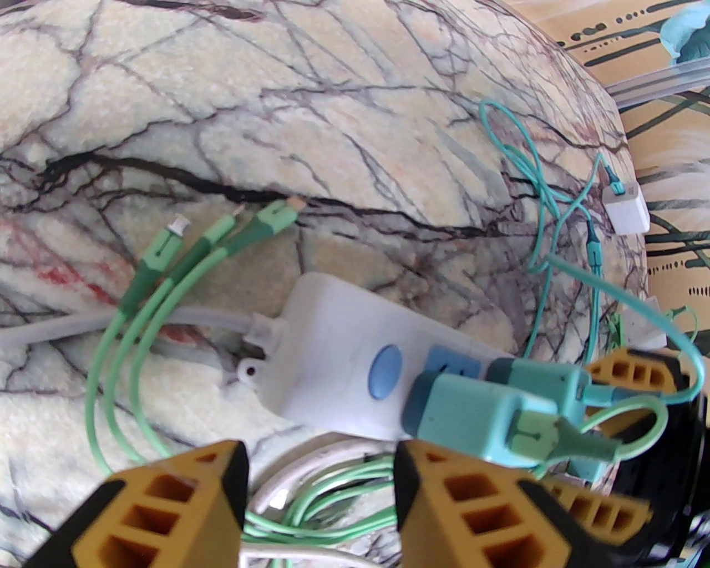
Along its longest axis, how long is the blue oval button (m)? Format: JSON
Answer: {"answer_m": 0.019}
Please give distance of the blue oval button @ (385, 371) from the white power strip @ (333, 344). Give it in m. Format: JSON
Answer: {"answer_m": 0.022}
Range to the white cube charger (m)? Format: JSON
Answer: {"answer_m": 0.282}
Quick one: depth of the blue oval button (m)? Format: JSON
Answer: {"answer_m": 0.120}
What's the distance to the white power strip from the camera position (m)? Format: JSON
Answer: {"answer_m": 0.114}
